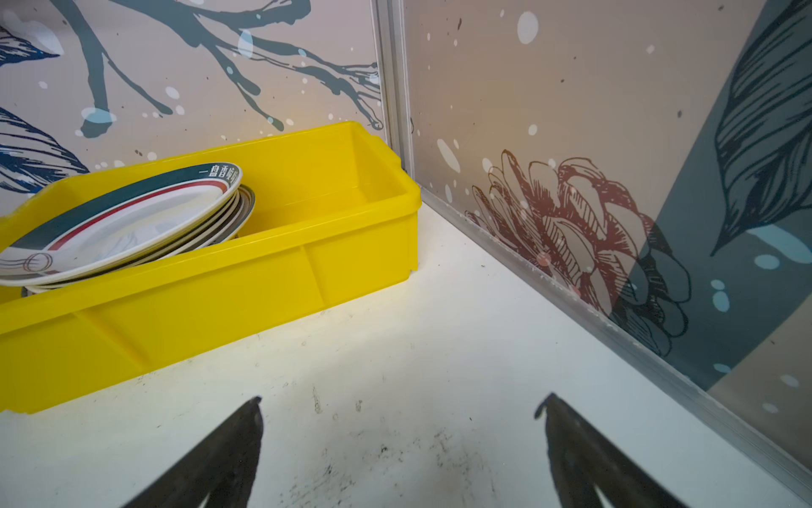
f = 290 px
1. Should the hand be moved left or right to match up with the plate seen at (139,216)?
Left, that's it.
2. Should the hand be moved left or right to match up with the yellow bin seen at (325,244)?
Left, that's it.
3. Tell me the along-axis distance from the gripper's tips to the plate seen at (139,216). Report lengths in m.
Roughly 0.263 meters ahead of the tips.
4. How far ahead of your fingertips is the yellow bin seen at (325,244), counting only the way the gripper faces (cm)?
Approximately 14.8 centimeters.
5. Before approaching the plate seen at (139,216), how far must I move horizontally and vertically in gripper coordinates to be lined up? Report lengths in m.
It's 0.313 meters left and 0.032 meters down in the gripper's frame.
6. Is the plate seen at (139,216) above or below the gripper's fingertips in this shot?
In the shot, the plate seen at (139,216) is above the gripper's fingertips.
